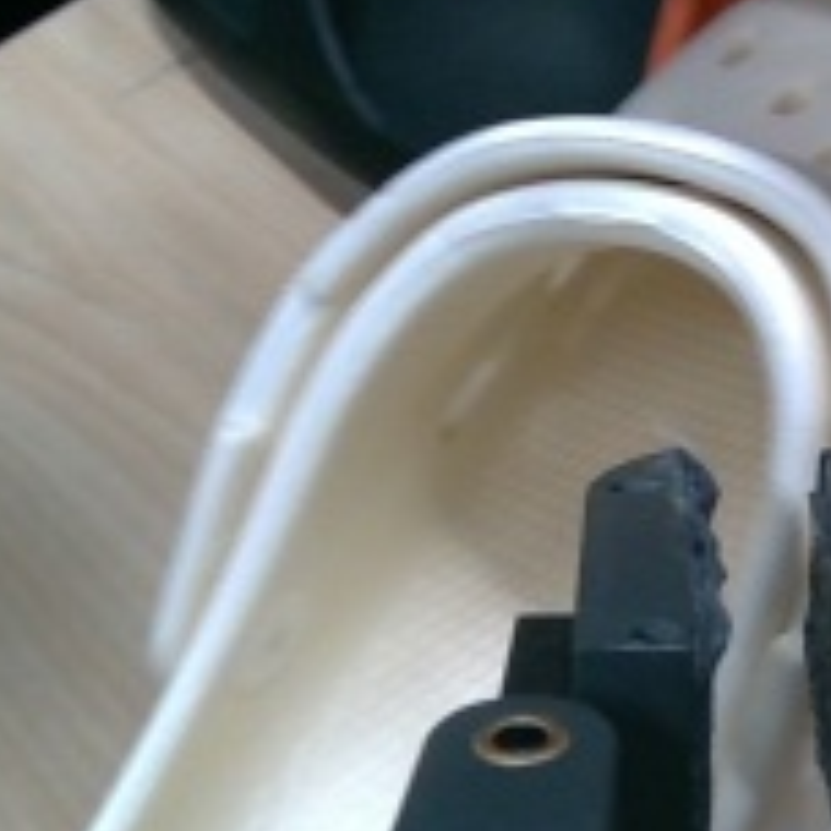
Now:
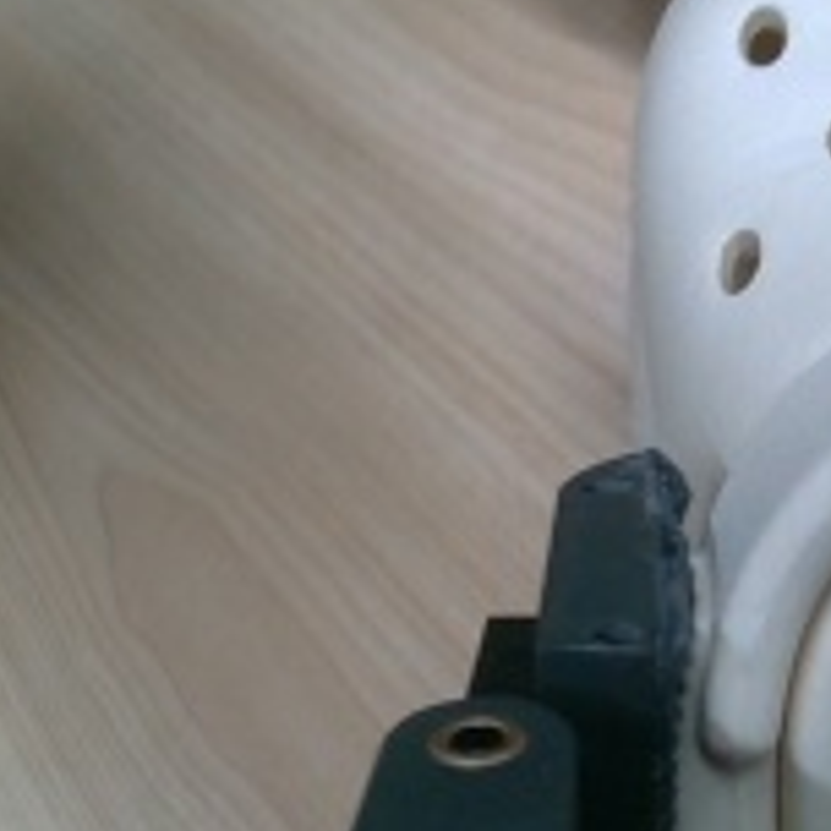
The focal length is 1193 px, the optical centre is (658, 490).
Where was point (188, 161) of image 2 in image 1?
[13, 789]
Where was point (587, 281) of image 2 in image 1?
out of view
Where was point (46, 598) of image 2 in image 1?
out of view
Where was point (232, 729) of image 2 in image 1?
out of view
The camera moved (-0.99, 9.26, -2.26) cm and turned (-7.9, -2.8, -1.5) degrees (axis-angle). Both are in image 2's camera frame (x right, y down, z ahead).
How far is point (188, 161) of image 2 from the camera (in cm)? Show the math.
Match in image 1: (13, 789)
Lens distortion: small
Without the rotation = (13, 789) rotated by (7.9, 2.8, 1.5) degrees = (95, 599)
Disparity in y = 599 - 161 = 438 px
Pixels from centre = 599 - 490 = 109 px
Depth = (focal length × move down - pixels from centre × move ahead) / disparity = (1193 × 9.26 - 109 × (-2.26)) / 438 = (11047.18 - (-246.34)) / 438 = 11293.52 / 438 = 25.8 cm
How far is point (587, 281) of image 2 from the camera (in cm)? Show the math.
Match in image 1: out of view, so can't triangulate
Estimated depth ≈ 21.7 cm
